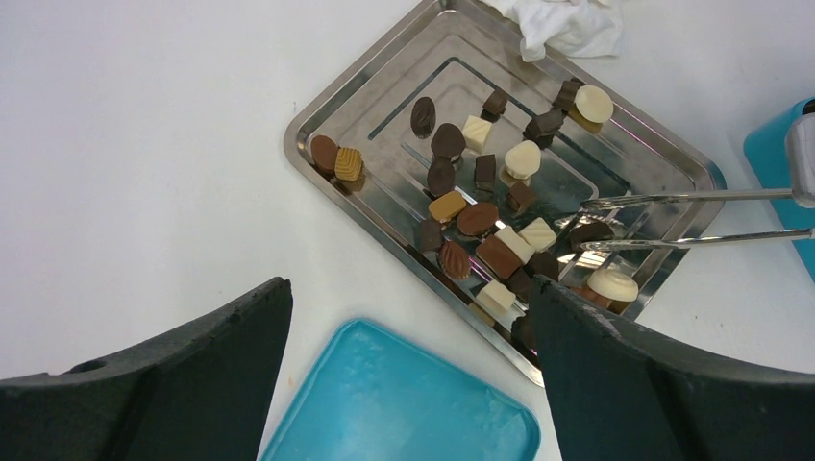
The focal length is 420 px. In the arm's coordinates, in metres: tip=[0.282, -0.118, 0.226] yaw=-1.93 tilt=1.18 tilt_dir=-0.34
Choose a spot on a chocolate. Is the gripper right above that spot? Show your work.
Chocolate: at (423, 115)
Where the gripper would land: (425, 326)
Error right in the picture ≈ 0.002 m
Error up in the picture ≈ 0.194 m
Picture right, in the arm's axes = (cos(yaw), sin(yaw)) = (cos(-1.93), sin(-1.93)) = (-0.352, -0.936)
Picture up, in the arm's axes = (-sin(yaw), cos(yaw)) = (0.936, -0.352)
Move = error right × picture right + error up × picture up = 0.002 × (-0.352, -0.936) + 0.194 × (0.936, -0.352) = (0.181, -0.070) m
New position = tip + move = (0.282, -0.118) + (0.181, -0.070) = (0.463, -0.188) m
Distance to move = √(0.181² + (-0.070)²) = 0.194 m
Lined up (within 0.02 m)? 0.194 ≥ 0.02, so no
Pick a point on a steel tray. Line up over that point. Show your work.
Steel tray: at (445, 57)
Where the gripper would land: (425, 326)
Error right in the picture ≈ 0.025 m
Error up in the picture ≈ 0.268 m
Picture right, in the arm's axes = (cos(yaw), sin(yaw)) = (cos(-1.93), sin(-1.93)) = (-0.352, -0.936)
Picture up, in the arm's axes = (-sin(yaw), cos(yaw)) = (0.936, -0.352)
Move = error right × picture right + error up × picture up = 0.025 × (-0.352, -0.936) + 0.268 × (0.936, -0.352) = (0.242, -0.118) m
New position = tip + move = (0.282, -0.118) + (0.242, -0.118) = (0.524, -0.236) m
Distance to move = √(0.242² + (-0.118)²) = 0.269 m
Lined up before moving (within 0.02 m)? 0.269 ≥ 0.02, so no
